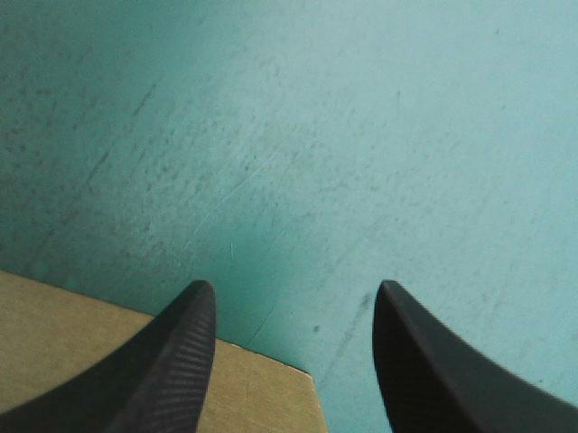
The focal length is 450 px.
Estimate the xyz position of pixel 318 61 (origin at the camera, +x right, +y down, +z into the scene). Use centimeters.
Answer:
(2.1, -9.1, 30.3)

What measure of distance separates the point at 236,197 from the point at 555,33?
0.258 meters

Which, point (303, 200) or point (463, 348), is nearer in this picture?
point (463, 348)

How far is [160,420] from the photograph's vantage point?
0.249ft

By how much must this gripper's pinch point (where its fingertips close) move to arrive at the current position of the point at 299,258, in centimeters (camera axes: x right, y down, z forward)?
(0.6, 0.9, 16.9)

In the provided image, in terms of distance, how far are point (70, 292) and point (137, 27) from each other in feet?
0.566

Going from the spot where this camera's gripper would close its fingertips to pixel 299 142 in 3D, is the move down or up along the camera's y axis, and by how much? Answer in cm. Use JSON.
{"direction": "up", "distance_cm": 6.7}

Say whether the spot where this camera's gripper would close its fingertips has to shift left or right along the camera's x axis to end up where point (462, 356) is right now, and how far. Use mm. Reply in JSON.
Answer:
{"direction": "right", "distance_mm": 31}

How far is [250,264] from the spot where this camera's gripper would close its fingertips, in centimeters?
16.8

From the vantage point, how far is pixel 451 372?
77 mm

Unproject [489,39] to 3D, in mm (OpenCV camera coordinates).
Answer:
(143, -111, 318)

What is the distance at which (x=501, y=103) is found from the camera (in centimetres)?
31.5

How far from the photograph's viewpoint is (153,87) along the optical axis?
0.290 meters

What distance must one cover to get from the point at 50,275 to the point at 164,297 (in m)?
0.070

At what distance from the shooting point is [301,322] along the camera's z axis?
11.38 inches

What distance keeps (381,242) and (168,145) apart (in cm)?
15.4

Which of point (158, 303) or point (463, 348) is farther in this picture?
point (158, 303)

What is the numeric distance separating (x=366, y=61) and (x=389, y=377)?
24.4cm

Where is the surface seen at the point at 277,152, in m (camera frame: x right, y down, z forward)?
(-0.007, -0.028, 0.295)

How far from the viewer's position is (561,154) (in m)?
0.317

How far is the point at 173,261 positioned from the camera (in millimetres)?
283

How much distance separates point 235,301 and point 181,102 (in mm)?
134

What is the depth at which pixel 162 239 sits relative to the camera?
0.930 feet

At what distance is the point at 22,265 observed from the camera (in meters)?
0.273
